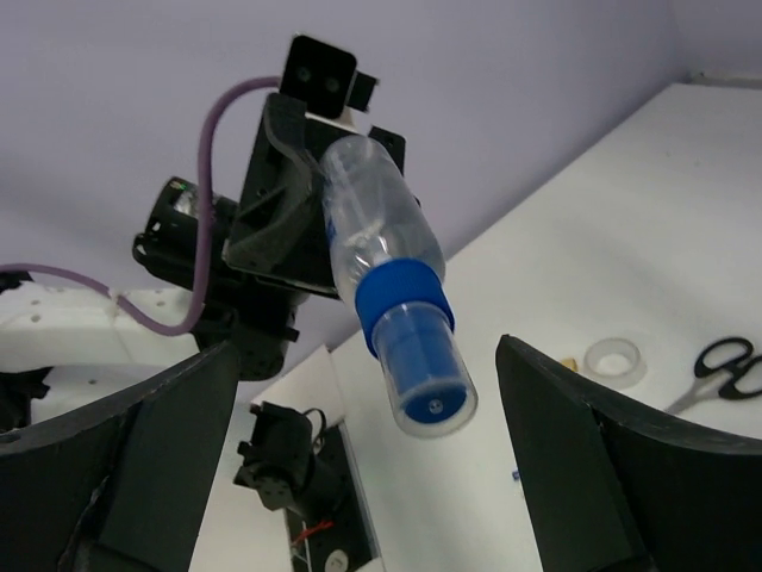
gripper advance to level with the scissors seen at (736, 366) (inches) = 4.6
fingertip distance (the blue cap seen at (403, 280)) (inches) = 1.6
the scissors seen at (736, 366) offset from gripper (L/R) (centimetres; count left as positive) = -29.8
